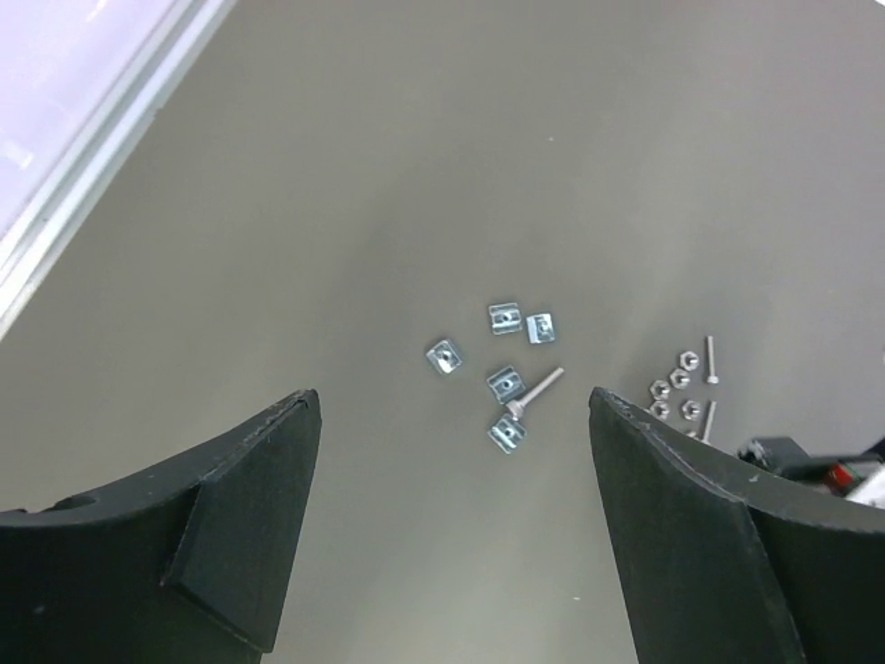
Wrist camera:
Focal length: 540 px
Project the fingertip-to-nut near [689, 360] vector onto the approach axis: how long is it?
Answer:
15.6 centimetres
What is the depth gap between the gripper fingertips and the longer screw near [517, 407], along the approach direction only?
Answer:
11.5 centimetres
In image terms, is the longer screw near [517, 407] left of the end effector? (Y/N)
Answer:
N
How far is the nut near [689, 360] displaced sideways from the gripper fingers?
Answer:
right: 17.1 centimetres
